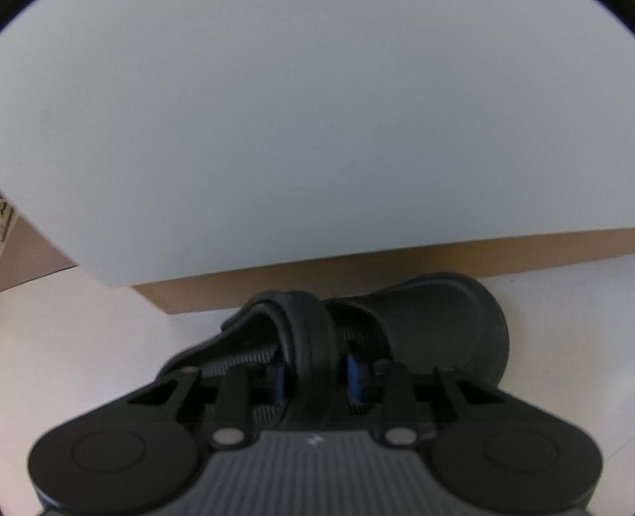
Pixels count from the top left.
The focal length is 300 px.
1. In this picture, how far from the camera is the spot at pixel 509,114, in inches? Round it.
4 in.
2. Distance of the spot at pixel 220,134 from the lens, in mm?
129 mm.
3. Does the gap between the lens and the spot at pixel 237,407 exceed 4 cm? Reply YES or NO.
YES.
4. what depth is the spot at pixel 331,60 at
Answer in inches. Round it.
4 in.
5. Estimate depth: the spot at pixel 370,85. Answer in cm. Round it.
11 cm.
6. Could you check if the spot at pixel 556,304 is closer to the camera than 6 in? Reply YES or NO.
NO.
